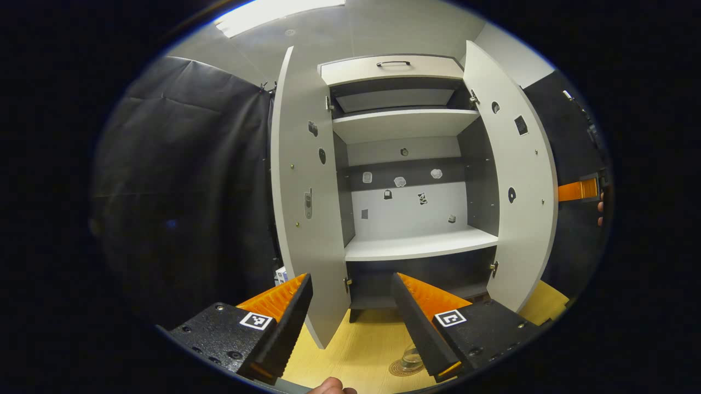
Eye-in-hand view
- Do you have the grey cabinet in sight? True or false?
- True
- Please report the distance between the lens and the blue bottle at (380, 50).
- Not in the image
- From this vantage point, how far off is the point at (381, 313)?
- ~54.2cm
